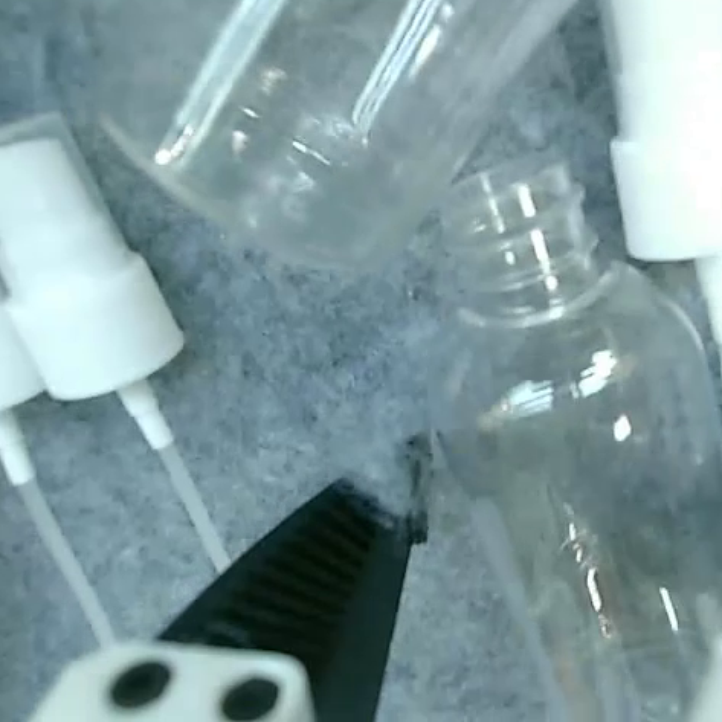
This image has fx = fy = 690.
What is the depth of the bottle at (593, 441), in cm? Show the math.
Actual size ≈ 4.8 cm
Edges: (452, 472), (715, 415)
Size in pixels = sqrt((715 - 452)^2 + (472 - 415)^2) = 269 px
Depth = focal length * actual size / size in pixels = 690 * 4.8 / 269 = 12.3 cm
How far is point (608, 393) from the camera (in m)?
0.114
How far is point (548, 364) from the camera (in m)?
0.114
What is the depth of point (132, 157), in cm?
11.2
